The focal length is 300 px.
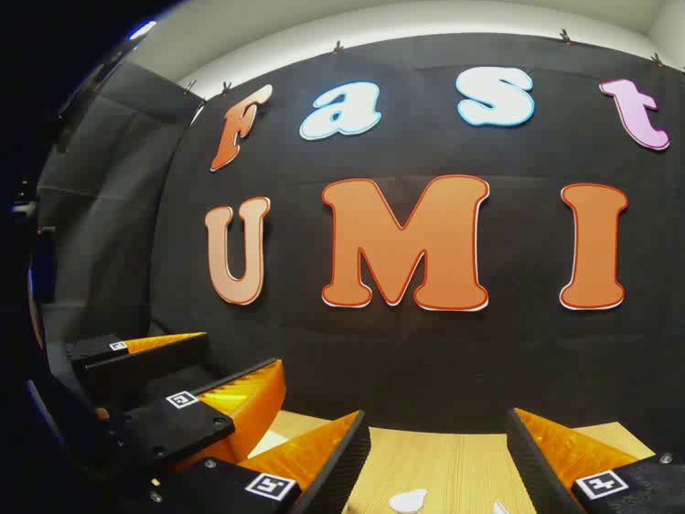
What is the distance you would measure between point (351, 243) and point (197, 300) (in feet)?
1.834

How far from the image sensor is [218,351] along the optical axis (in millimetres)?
804

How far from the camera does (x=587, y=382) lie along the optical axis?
0.397m

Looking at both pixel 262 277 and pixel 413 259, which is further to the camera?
pixel 262 277

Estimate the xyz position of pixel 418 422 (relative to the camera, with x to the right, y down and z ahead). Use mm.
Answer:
(151, 437, 570)

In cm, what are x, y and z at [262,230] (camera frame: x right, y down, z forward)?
(-20.8, -7.6, 73.0)

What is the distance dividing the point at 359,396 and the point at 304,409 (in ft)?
0.647

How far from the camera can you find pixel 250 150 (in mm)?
797

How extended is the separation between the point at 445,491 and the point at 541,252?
1.806 feet

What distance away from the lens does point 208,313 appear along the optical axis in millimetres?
817

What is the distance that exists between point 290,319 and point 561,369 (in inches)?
24.49

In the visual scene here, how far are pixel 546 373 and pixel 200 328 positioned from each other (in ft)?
3.114

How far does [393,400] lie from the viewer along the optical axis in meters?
0.588

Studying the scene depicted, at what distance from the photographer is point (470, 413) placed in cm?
51.5

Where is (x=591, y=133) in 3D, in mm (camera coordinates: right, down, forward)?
(510, -342, 425)

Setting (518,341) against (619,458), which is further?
(518,341)

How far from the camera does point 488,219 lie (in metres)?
0.508

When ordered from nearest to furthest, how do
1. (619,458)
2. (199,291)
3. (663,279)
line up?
(619,458)
(663,279)
(199,291)

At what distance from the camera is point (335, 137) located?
2.238 feet

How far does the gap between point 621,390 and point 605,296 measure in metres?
0.266

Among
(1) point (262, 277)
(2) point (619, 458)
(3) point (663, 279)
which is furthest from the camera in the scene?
(1) point (262, 277)

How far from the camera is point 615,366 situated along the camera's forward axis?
1.214ft
